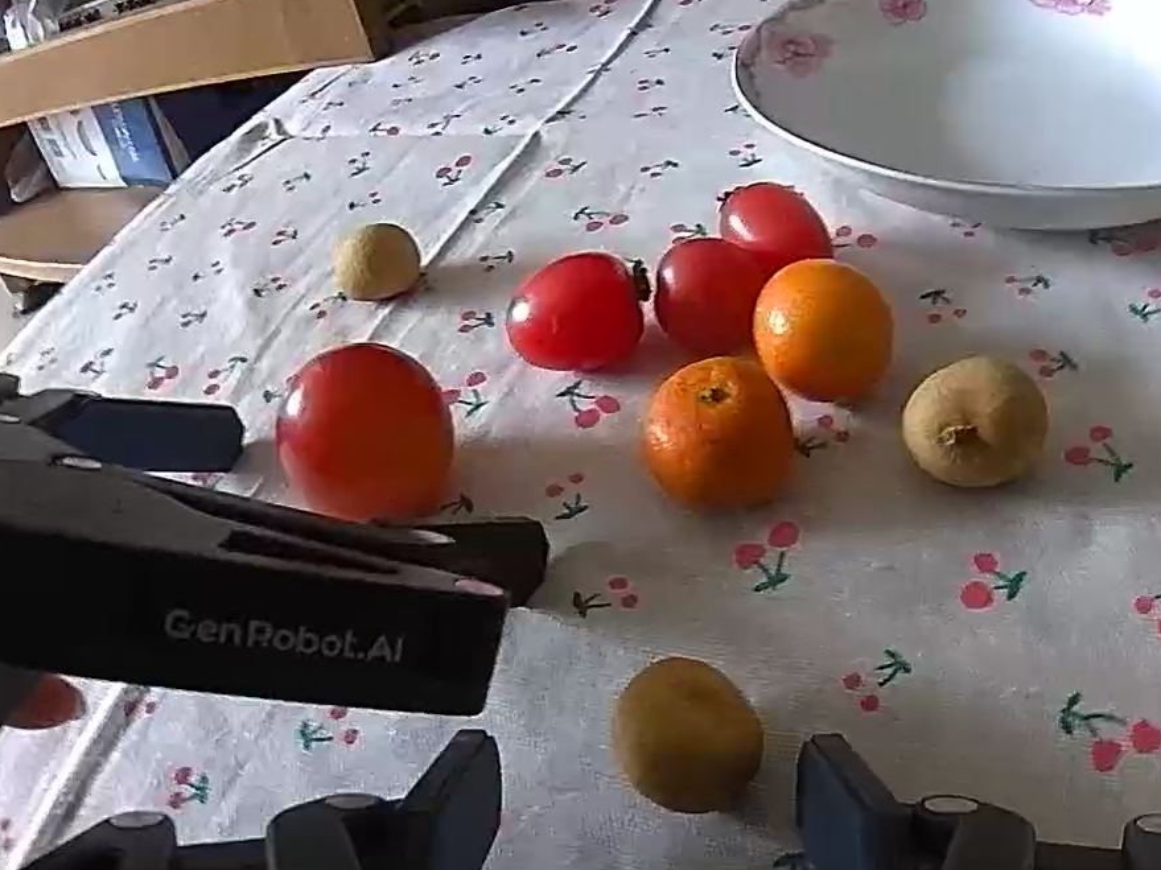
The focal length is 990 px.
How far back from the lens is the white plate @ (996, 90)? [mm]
298 millimetres
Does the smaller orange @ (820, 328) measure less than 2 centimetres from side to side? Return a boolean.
false
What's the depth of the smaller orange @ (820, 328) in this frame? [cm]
20.8 centimetres
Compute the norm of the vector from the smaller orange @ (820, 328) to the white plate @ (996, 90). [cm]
16.1 centimetres
